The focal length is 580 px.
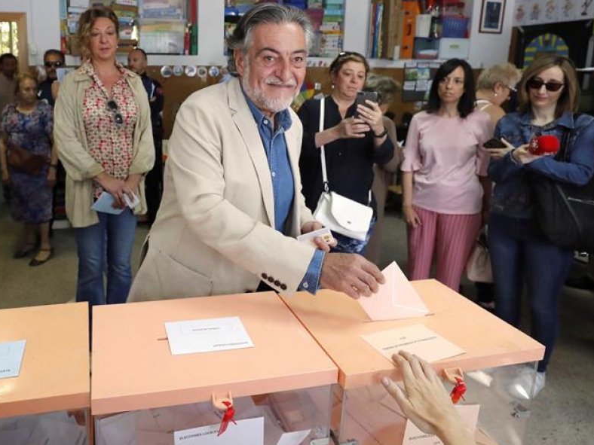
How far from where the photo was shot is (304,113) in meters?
2.97

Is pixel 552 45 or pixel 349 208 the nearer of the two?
pixel 349 208

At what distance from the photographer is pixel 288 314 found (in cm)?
140

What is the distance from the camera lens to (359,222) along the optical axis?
1776 millimetres

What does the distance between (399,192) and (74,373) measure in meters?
4.97

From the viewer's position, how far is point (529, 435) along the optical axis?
8.08ft

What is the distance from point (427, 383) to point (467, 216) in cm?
204

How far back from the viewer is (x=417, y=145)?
3.14 m

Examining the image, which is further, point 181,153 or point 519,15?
point 519,15

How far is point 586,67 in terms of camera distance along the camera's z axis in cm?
601

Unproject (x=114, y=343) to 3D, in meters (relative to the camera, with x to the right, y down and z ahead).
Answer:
(-0.38, 0.25, 1.18)

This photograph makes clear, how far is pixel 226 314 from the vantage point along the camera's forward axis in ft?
4.52

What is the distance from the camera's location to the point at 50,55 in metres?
5.20

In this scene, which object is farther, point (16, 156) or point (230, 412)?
point (16, 156)

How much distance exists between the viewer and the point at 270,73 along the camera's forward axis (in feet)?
4.98

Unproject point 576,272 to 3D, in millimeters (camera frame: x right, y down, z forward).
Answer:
(2146, 383, 4572)

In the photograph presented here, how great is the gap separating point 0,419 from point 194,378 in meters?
0.38

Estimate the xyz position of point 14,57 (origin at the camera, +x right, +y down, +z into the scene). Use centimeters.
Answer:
(-313, -183, 625)

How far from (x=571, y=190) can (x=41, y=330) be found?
7.47 feet

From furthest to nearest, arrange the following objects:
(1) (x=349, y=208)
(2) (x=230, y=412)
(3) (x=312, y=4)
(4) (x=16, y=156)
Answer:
1. (3) (x=312, y=4)
2. (4) (x=16, y=156)
3. (1) (x=349, y=208)
4. (2) (x=230, y=412)

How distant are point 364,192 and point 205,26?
3.74 meters

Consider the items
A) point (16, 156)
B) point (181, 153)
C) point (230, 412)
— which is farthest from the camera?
point (16, 156)

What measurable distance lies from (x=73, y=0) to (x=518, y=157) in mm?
4724
